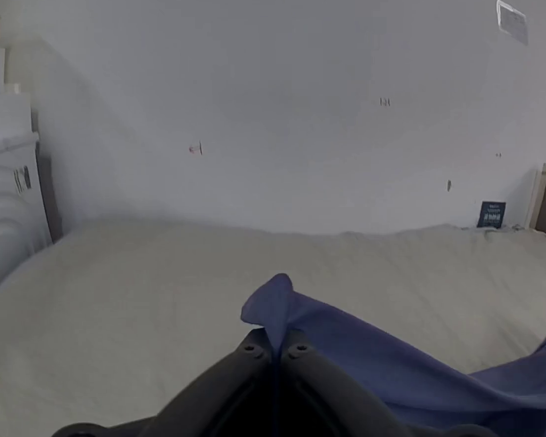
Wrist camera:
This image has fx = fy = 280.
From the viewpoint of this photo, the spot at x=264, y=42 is 0.78 m away.
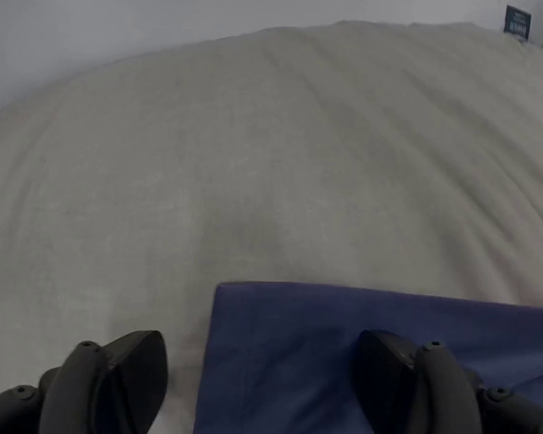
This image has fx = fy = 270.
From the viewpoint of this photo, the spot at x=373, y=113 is 0.21 m away.
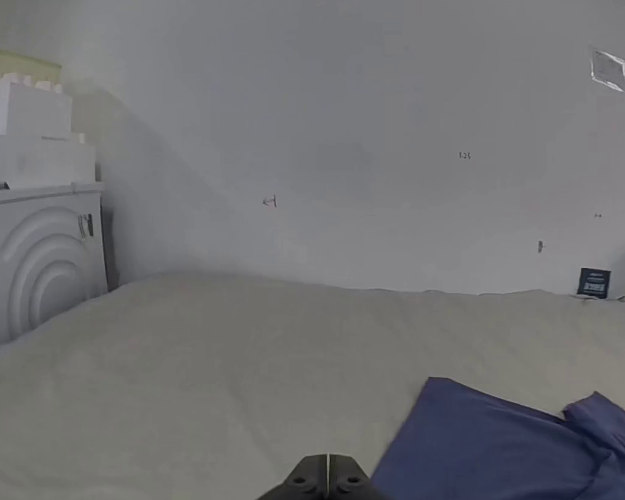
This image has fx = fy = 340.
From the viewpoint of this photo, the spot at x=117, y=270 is 1.21 m away.
